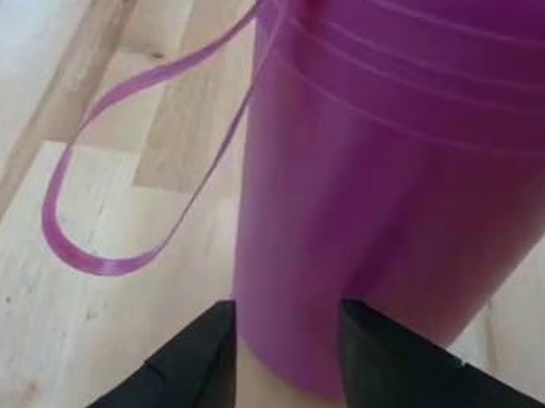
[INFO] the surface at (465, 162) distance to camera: 83 millimetres.
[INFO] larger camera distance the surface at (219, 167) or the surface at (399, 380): The surface at (219, 167).
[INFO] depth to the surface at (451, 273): 104 millimetres.
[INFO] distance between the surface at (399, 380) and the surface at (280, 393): 89 millimetres.
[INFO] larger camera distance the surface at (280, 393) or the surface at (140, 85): The surface at (140, 85).
